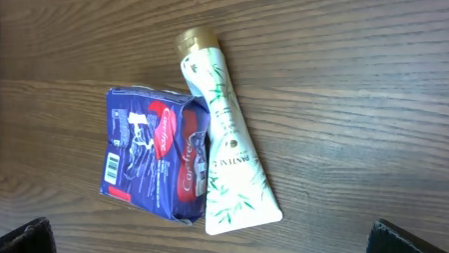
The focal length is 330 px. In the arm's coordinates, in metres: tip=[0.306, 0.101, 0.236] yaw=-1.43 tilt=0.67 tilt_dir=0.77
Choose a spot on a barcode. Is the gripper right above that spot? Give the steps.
Barcode: pixel (113, 158)
Spot straight below the gripper: (316, 175)
Error right in the image ≈ -0.208 m
Error up in the image ≈ 0.015 m
Image right, in the arm's axes = (cos(yaw), sin(yaw)) = (cos(-1.43), sin(-1.43)) = (0.140, -0.990)
Image up, in the arm's axes = (-sin(yaw), cos(yaw)) = (0.990, 0.140)
Move = error right × image right + error up × image up = -0.208 × (0.140, -0.990) + 0.015 × (0.990, 0.140) = (-0.014, 0.208) m
Goal = tip + move = (0.306, 0.101) + (-0.014, 0.208) = (0.292, 0.309) m
Length of the move = √((-0.014)² + 0.208²) = 0.208 m
Lined up (within 0.02 m)? 0.208 ≥ 0.02, so no
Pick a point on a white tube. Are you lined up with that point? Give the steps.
White tube: pixel (241, 200)
Spot straight below the gripper: (316, 175)
Error right in the image ≈ -0.066 m
Error up in the image ≈ -0.024 m
Image right, in the arm's axes = (cos(yaw), sin(yaw)) = (cos(-1.43), sin(-1.43)) = (0.140, -0.990)
Image up, in the arm's axes = (-sin(yaw), cos(yaw)) = (0.990, 0.140)
Move = error right × image right + error up × image up = -0.066 × (0.140, -0.990) + (-0.024) × (0.990, 0.140) = (-0.033, 0.062) m
Goal = tip + move = (0.306, 0.101) + (-0.033, 0.062) = (0.273, 0.163) m
Length of the move = √((-0.033)² + 0.062²) = 0.070 m
Lined up (within 0.02 m)? 0.070 ≥ 0.02, so no
